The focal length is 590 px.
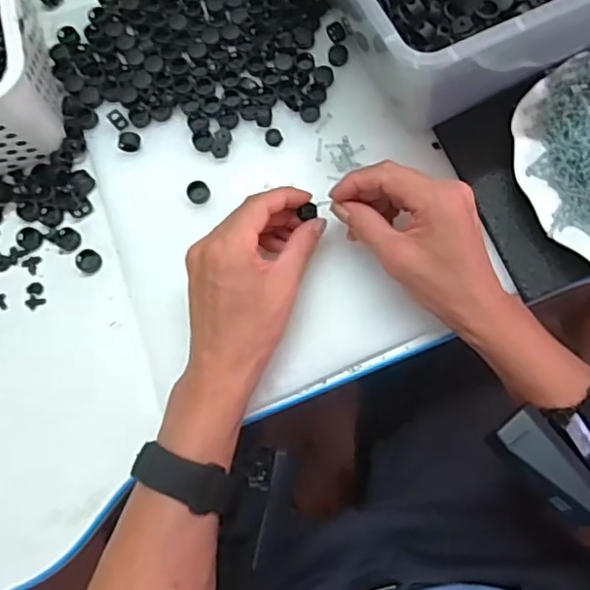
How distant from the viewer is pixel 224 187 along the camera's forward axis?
0.468 metres

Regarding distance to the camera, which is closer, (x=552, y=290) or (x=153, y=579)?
(x=153, y=579)

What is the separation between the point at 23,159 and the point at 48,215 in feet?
0.158

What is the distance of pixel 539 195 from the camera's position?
0.414 m

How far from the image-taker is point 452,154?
454 millimetres

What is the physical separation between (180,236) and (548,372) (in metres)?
0.282

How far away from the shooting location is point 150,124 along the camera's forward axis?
1.579ft

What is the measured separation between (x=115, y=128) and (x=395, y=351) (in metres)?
0.285

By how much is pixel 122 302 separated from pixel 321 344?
0.153 meters

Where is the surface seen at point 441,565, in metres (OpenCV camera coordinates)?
(0.121, 0.213, 0.509)

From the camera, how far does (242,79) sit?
0.476m

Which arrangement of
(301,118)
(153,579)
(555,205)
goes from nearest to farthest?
1. (153,579)
2. (555,205)
3. (301,118)

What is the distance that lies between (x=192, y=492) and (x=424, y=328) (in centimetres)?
18.6

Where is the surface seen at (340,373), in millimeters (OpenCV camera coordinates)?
(35, 54, 443)

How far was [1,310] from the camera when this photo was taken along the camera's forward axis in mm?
476

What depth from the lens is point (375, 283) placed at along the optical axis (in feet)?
1.470

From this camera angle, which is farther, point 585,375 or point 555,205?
point 555,205

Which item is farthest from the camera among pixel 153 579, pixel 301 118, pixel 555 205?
pixel 301 118

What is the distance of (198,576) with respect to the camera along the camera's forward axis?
1.224 ft

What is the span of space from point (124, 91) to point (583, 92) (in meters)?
0.365

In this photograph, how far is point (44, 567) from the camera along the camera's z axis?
43.5 cm

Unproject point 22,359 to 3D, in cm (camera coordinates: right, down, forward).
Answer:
(-19.8, 4.3, 47.0)

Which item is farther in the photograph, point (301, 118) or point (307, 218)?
point (301, 118)
